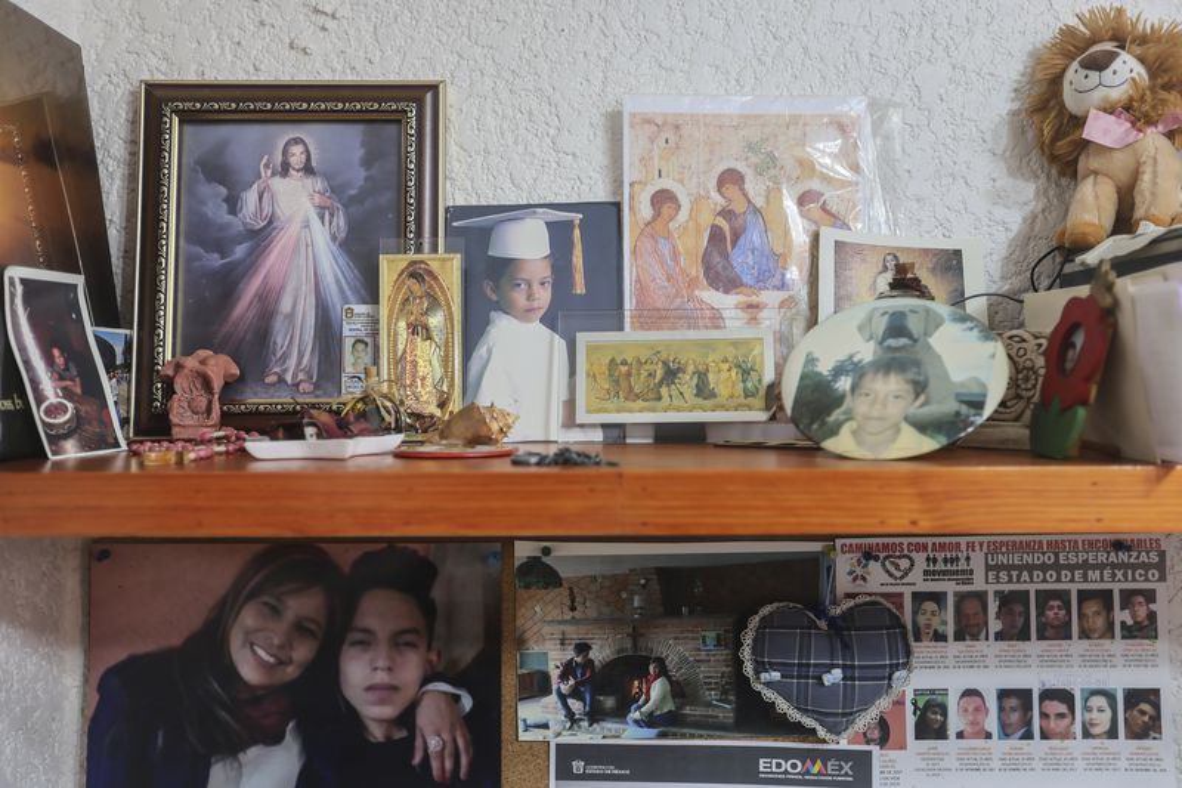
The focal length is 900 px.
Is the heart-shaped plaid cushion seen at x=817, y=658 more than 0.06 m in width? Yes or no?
yes

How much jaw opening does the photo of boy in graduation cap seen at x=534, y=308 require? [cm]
Probably around 11.2 cm.

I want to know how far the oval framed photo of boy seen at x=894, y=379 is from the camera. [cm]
The oval framed photo of boy seen at x=894, y=379 sits about 54.6 cm away.

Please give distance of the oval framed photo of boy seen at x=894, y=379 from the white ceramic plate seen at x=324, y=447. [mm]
Around 355 mm.

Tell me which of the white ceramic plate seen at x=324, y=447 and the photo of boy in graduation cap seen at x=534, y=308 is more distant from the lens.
The photo of boy in graduation cap is the farther one.

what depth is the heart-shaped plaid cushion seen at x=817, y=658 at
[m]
I'd say 0.645 m.

